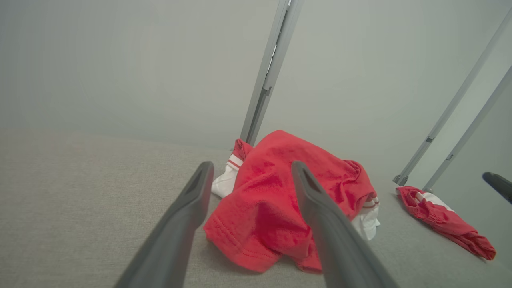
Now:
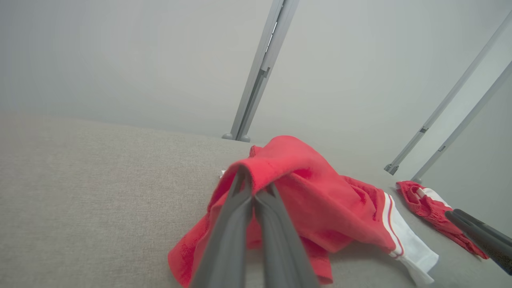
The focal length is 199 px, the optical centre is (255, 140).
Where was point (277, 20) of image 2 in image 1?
[276, 43]
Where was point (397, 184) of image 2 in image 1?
[397, 189]
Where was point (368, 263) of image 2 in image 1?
hidden
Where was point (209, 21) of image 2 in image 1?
[216, 48]
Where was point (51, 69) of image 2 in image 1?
[79, 94]
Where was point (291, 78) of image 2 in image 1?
[291, 95]
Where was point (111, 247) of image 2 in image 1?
[134, 230]
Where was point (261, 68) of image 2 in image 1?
[264, 87]
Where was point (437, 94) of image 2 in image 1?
[439, 104]
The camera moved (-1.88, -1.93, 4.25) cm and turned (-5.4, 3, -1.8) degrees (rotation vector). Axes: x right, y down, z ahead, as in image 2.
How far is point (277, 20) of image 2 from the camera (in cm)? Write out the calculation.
In image 1: (276, 43)
Lens distortion: small
With the camera's turn undone = (276, 43) rotated by (5.4, -3, 1.8) degrees = (270, 20)
Shift in x = 270 − 277 = -7 px, too small to triangulate
Depth ≈ 57.6 cm
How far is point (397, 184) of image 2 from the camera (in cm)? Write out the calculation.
In image 1: (397, 189)
Lens distortion: small
With the camera's turn undone = (397, 189) rotated by (5.4, -3, 1.8) degrees = (378, 172)
Shift in x = 378 − 397 = -19 px
Pixels from centre = 378 − 255 = 123 px
Depth = (focal length × move right − pixels from centre × move ahead) / shift = (199 × (-1.88) − 123 × 4.25) / (-19) = (-374.12 − 522.75) / (-19) = -896.87 / (-19) = 47.2 cm
